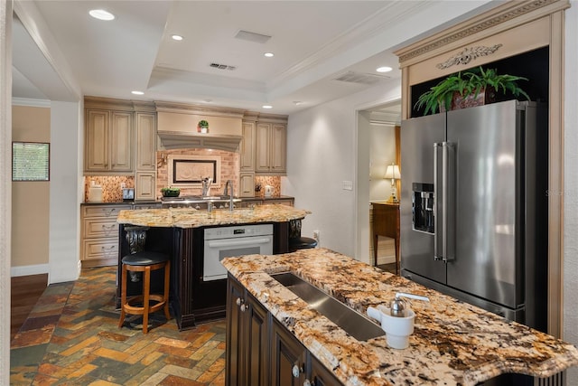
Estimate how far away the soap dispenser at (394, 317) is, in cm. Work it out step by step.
Opposite edges: (415, 294), (390, 347)
True size ≈ 17.2 cm
Size in the image = √((415 − 390)² + (347 − 294)²) = 59 px
Focal length ≈ 350 px
Distance = focal length × true size / size in the image = 350 × 17.2 / 59 = 102.0 cm
